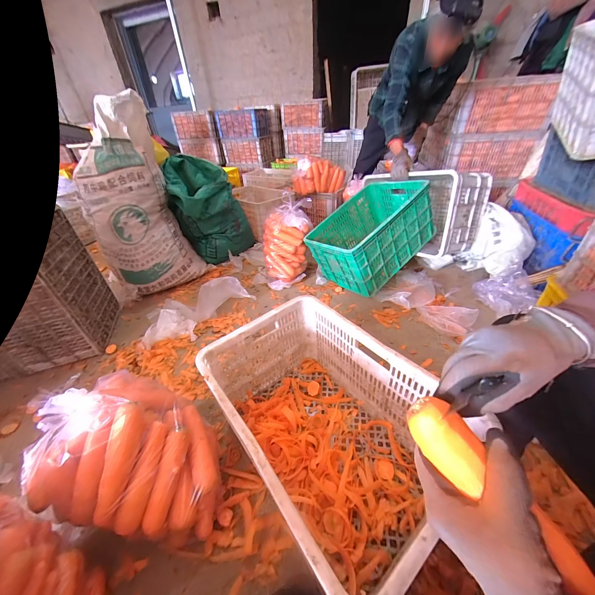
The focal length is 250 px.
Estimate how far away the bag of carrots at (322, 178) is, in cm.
170.6
